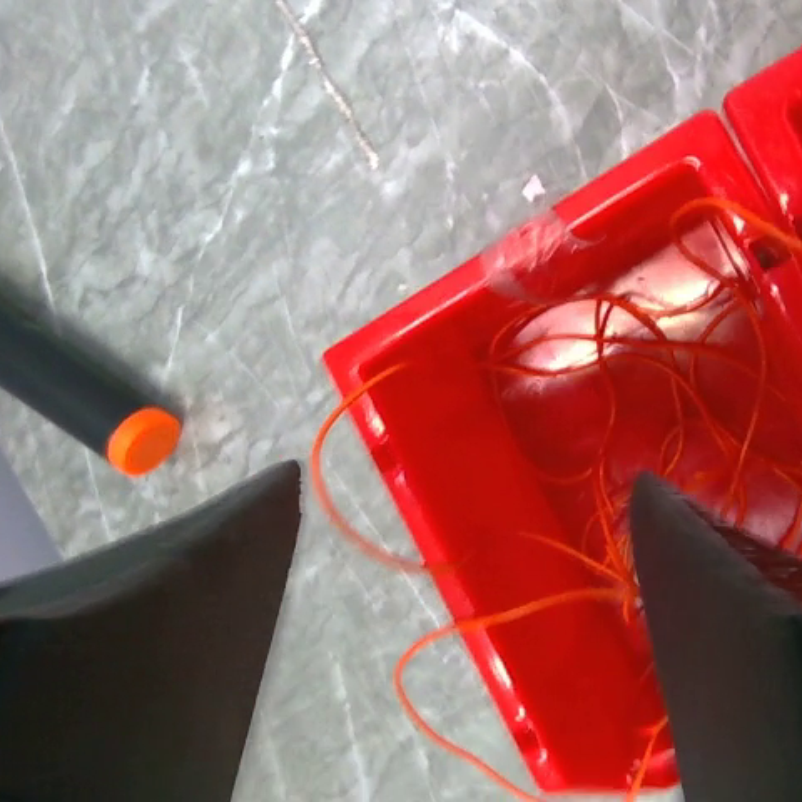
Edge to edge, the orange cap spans 33 millimetres.
